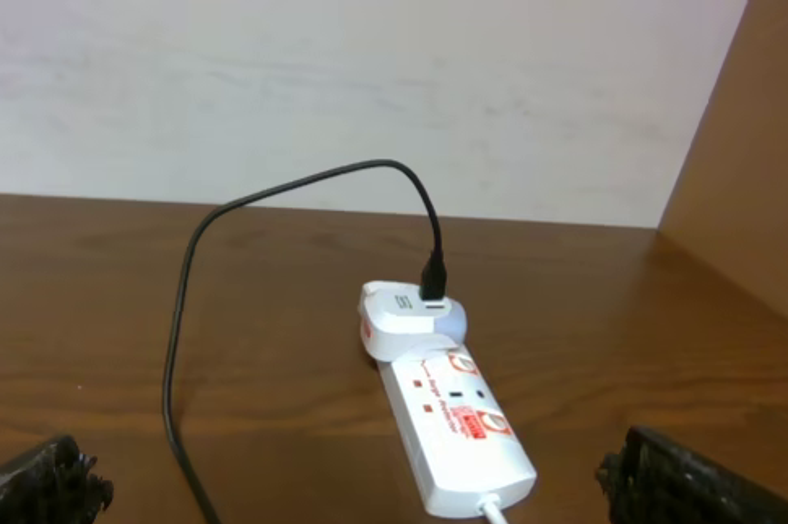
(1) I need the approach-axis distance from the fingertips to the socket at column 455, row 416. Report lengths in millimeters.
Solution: 187 mm
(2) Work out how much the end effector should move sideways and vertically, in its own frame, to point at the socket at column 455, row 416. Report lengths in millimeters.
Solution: 69 mm to the right, then 131 mm down
